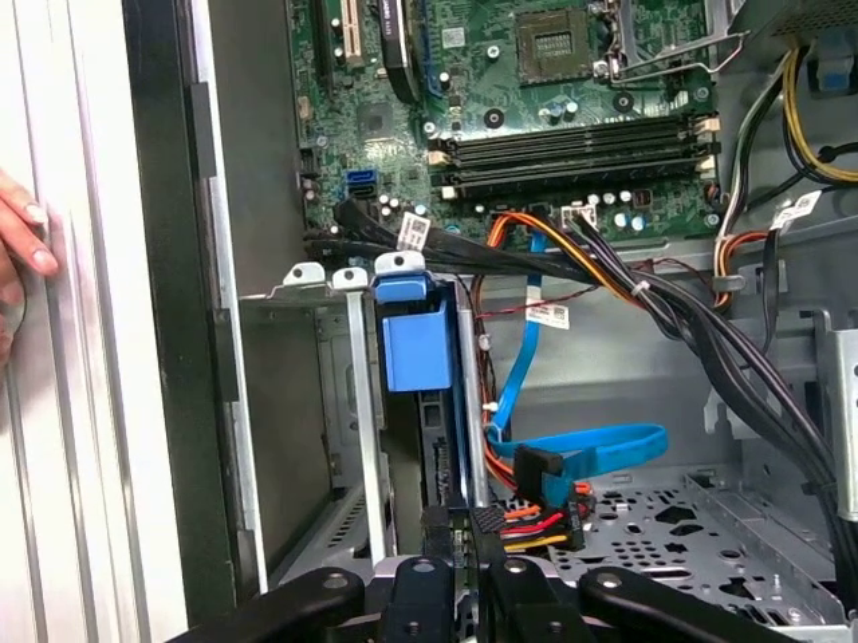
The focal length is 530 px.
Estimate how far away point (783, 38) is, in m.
0.276
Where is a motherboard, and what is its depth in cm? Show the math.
Pixel: (457, 113)
Edges: (299, 120), (716, 120)
Span in the image = 716 − 299 = 417 px
True span ≈ 24.1 cm
Distance from the camera = focal length × true span / span in the image = 530 × 24.1 / 417 = 30.6 cm
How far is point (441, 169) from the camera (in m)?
0.312
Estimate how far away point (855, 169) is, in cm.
30.4
